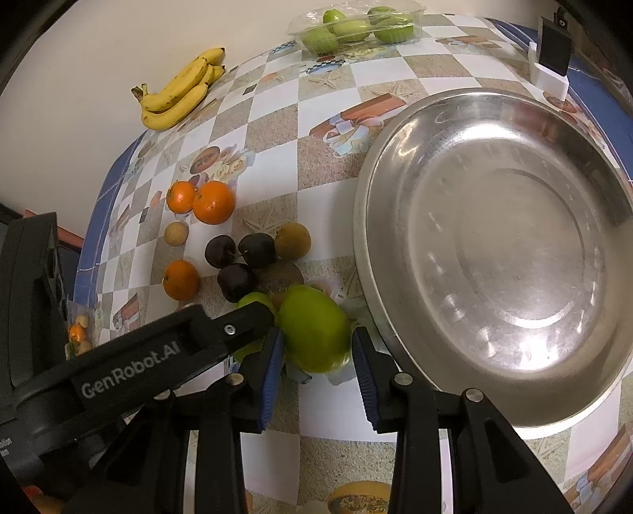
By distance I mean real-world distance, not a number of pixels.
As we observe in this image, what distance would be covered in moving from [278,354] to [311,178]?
0.462ft

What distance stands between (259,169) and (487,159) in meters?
0.198

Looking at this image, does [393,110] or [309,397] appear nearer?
[309,397]

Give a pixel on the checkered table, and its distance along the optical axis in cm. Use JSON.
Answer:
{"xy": [325, 166], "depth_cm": 18.6}

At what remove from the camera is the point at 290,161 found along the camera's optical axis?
0.657 feet

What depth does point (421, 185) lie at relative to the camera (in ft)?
0.482

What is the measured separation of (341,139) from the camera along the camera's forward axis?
186mm

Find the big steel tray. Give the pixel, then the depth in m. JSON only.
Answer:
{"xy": [491, 253], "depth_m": 0.123}

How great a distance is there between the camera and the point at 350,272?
0.157 metres

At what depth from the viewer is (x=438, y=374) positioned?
0.101 metres

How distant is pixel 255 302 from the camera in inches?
5.17

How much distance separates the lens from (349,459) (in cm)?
12.2

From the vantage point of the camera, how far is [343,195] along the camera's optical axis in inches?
6.80

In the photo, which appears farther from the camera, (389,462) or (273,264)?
(273,264)

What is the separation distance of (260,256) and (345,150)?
110 mm

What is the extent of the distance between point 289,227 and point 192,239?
0.131 m

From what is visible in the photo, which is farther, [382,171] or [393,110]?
[393,110]

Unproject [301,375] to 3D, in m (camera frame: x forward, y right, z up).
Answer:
(0.151, -0.009, -0.069)

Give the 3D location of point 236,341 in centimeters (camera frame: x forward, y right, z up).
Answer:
(10.9, -3.8, -3.4)
